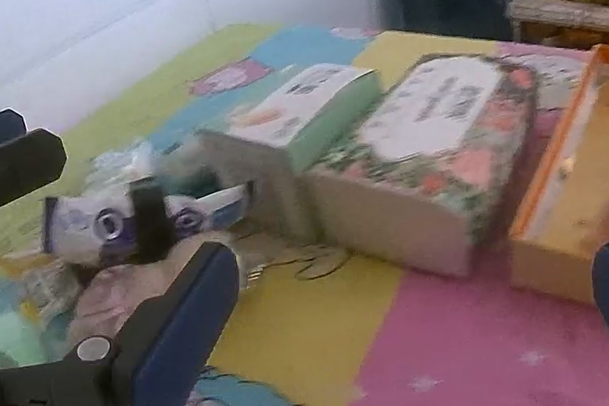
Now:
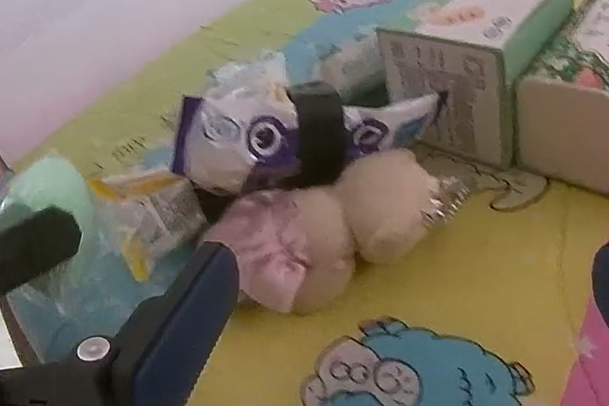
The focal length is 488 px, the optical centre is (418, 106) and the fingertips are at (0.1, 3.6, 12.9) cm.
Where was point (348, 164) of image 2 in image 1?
[174, 244]
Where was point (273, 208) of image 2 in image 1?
[120, 279]
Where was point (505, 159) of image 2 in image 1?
[312, 235]
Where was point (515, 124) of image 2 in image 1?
[313, 206]
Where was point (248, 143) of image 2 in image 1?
[96, 230]
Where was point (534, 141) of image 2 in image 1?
[331, 221]
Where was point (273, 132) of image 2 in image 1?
[114, 221]
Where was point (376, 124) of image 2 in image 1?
[193, 211]
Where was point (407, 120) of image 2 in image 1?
[220, 206]
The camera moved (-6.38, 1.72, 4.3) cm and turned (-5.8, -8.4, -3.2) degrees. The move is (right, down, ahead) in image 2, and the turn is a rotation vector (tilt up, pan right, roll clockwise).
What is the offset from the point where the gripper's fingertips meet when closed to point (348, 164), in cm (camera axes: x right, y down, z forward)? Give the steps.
Match in image 1: (174, 244)
Lens distortion: too large to triangulate
Depth by eye ≈ 19.8 cm
Right of the camera = (x − centre x) × depth ÷ focal length = (348 − 418) × 19.8 ÷ 488 = -2.8 cm
Down from the camera = (y − centre y) × depth ÷ focal length = (164 − 106) × 19.8 ÷ 488 = 2.4 cm
Offset = (right, down, depth) − fingertips = (-2.8, 2.4, 19.8) − (0.1, 3.6, 12.9) = (-2.9, -1.2, 6.9) cm
Would closing now pinch that exact spot? no
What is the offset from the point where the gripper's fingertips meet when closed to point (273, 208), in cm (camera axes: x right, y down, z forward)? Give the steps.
Match in image 1: (120, 279)
Lens distortion: too large to triangulate
Depth by eye ≈ 18.1 cm
Right of the camera ≈ -5.6 cm
Down from the camera ≈ 3.9 cm
Offset = (right, down, depth) − fingertips = (-5.6, 3.9, 18.1) − (0.1, 3.6, 12.9) = (-5.7, 0.3, 5.2) cm
Would closing now pinch that exact spot? no
